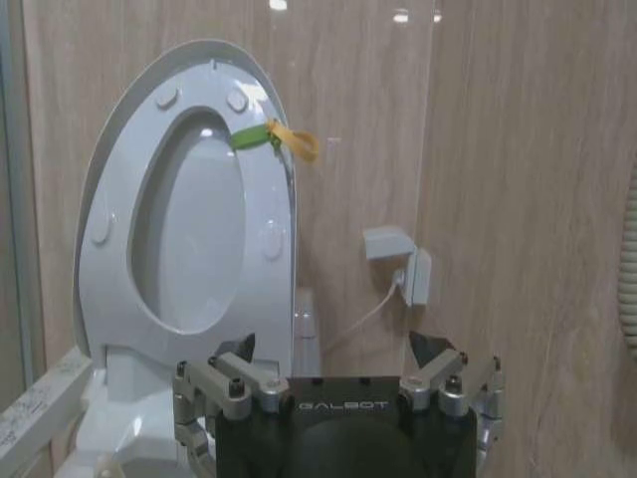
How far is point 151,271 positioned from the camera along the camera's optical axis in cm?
59.1

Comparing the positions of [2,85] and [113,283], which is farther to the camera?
[2,85]

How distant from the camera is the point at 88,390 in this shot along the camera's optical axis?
24.43 inches

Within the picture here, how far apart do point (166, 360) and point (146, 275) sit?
0.122 m

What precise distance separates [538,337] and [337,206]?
0.584m

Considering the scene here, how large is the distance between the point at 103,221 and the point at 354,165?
1.930ft

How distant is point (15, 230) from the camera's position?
875 mm

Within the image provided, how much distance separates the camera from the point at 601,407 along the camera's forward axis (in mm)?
286

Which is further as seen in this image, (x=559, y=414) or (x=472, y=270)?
(x=472, y=270)

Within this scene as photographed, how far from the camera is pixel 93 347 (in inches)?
23.18

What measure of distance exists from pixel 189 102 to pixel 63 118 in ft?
1.795

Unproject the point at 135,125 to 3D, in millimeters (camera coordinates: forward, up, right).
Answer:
(589, 162, -342)

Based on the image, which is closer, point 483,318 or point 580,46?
point 580,46

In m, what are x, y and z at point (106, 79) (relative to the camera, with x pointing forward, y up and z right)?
(0.860, 0.331, -0.581)

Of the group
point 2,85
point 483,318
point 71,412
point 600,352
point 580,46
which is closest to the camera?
point 600,352

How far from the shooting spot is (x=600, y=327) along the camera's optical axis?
0.957 ft

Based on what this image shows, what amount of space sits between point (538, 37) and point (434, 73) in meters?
0.433

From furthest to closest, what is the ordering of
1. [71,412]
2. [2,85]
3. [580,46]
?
[2,85]
[71,412]
[580,46]

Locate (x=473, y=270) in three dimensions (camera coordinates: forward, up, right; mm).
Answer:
(554, -35, 262)

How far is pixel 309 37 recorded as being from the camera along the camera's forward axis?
84.5 cm

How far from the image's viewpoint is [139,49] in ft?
2.780

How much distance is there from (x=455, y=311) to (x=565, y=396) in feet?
0.929

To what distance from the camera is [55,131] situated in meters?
0.881
